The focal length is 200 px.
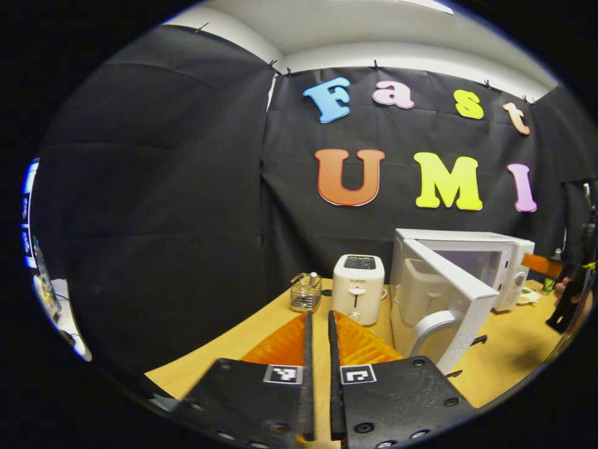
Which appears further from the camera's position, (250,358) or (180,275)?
(180,275)

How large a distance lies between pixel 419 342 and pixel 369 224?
2.429 feet

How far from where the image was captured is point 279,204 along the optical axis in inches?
37.95

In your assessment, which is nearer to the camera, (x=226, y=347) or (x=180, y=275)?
(x=226, y=347)

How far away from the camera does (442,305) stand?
152mm

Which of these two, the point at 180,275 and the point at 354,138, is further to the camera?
the point at 354,138

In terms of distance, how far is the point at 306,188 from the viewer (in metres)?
0.921

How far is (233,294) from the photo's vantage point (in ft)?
2.764

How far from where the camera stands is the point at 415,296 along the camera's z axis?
0.256 meters

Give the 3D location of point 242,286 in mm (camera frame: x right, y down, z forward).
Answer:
(-278, 329, 879)

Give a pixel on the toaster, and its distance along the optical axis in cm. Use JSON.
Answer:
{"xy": [357, 288], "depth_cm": 40.2}

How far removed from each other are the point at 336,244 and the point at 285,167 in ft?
1.615

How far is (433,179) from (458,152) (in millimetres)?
242

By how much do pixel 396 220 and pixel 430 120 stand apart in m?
0.650

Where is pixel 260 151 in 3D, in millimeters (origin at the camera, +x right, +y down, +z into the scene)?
(-205, -421, 947)

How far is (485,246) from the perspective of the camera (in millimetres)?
335

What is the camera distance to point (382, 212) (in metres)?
0.823

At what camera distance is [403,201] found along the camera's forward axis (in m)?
0.795
